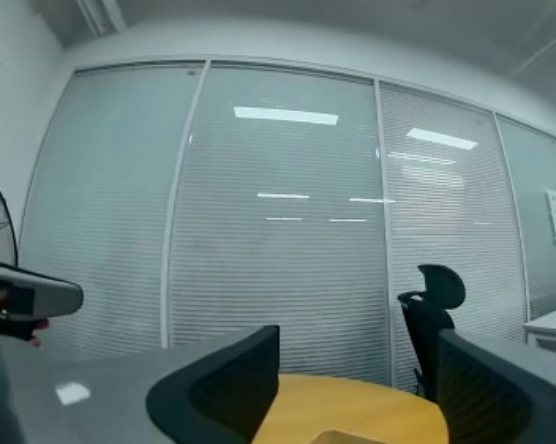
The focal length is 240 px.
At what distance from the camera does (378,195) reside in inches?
45.49

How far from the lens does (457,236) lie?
3.545ft

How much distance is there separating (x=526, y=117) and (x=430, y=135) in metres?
1.27

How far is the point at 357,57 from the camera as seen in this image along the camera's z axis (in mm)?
1356

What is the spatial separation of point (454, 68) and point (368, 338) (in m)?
2.07

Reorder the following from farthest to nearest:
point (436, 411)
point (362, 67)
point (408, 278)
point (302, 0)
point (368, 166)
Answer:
point (302, 0) > point (362, 67) > point (368, 166) > point (408, 278) > point (436, 411)

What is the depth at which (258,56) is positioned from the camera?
1.36 meters

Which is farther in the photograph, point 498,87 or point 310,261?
point 498,87

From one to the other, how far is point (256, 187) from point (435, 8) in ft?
7.63

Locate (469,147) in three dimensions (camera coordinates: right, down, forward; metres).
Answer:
(1.233, -0.515, 1.197)

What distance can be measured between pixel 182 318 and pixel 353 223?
91.5cm

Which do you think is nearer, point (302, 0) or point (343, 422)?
point (343, 422)

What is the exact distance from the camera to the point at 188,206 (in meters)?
1.20

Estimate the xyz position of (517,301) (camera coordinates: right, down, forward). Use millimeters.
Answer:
(1459, 539, 970)

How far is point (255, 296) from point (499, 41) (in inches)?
127.19

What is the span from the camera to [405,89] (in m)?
1.30

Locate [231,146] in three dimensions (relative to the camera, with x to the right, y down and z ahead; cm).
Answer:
(-24.8, -38.2, 124.9)

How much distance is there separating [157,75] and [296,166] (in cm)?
108.5

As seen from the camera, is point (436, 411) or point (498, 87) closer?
point (436, 411)

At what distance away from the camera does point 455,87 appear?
1307 millimetres

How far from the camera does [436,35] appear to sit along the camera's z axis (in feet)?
4.68

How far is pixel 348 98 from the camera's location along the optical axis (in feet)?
4.22

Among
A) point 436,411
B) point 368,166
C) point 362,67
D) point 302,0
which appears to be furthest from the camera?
point 302,0
